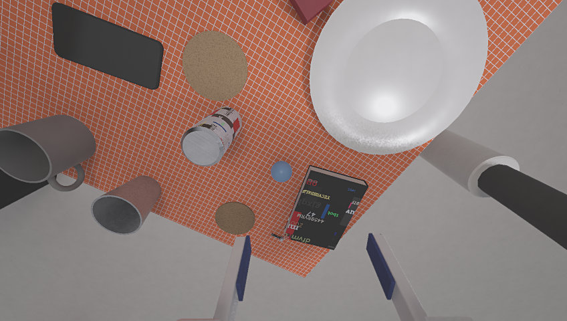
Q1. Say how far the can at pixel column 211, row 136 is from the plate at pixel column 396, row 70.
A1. It's about 0.303 m.

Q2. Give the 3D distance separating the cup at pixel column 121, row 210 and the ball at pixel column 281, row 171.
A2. Estimated: 0.311 m.

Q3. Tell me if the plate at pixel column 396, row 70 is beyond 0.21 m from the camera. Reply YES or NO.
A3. YES.

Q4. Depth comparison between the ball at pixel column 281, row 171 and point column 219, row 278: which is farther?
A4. Point column 219, row 278.

